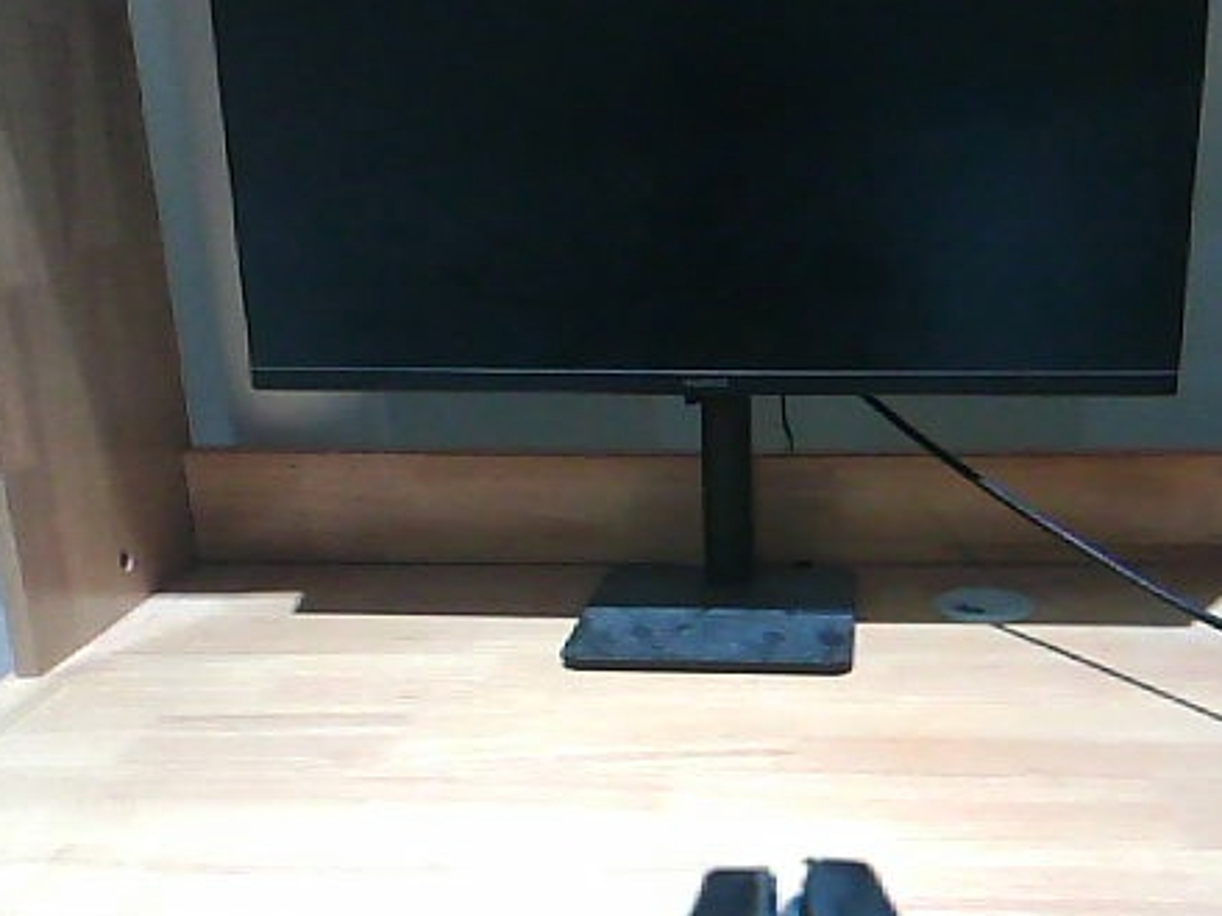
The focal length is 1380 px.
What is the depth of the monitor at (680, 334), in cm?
81.0
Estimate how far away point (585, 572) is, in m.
0.970
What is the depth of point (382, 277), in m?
0.812
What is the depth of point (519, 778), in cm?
67.5
